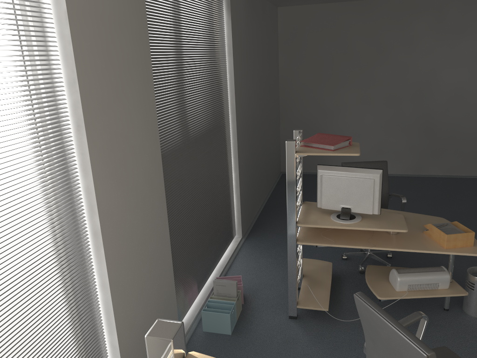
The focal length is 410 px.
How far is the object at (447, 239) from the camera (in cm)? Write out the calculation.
Opposite edges: (424, 233), (474, 235)
True size ≈ 39.9 cm
Apparent size = √((474 - 424)² + (235 - 233)²) = 50 px
Depth = focal length · true size / apparent size = 410 · 39.9 / 50 = 327.2 cm
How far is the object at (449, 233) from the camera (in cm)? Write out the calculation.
Opposite edges: (427, 235), (473, 231)
True size ≈ 36.7 cm
Apparent size = √((473 - 427)² + (235 - 231)²) = 46 px
Depth = focal length · true size / apparent size = 410 · 36.7 / 46 = 327.1 cm
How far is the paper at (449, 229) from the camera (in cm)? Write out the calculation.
Opposite edges: (432, 224), (465, 232)
True size ≈ 26.3 cm
Apparent size = √((465 - 432)² + (232 - 224)²) = 34 px
Depth = focal length · true size / apparent size = 410 · 26.3 / 34 = 317.1 cm
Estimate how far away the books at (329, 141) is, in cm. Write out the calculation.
Opposite edges: (304, 139), (351, 144)
True size ≈ 38.4 cm
Apparent size = √((351 - 304)² + (144 - 139)²) = 47 px
Depth = focal length · true size / apparent size = 410 · 38.4 / 47 = 335.0 cm
